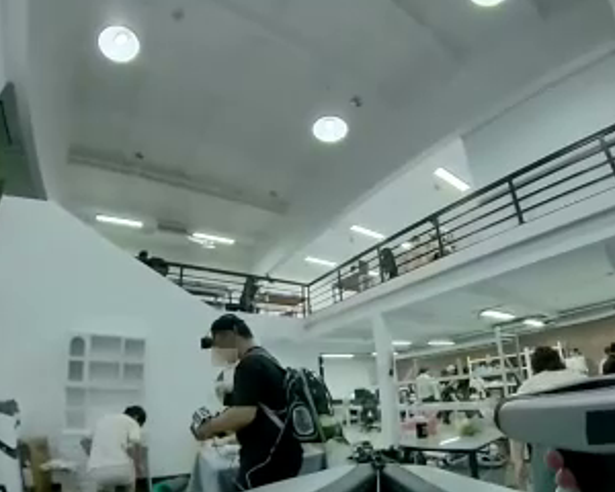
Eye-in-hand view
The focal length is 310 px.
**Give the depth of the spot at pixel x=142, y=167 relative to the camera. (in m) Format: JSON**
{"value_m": 8.29}

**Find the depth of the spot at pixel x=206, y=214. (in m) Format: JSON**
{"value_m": 10.39}

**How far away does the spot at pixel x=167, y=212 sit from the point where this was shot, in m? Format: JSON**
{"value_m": 10.11}

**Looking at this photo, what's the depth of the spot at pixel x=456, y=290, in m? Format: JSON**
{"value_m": 4.83}

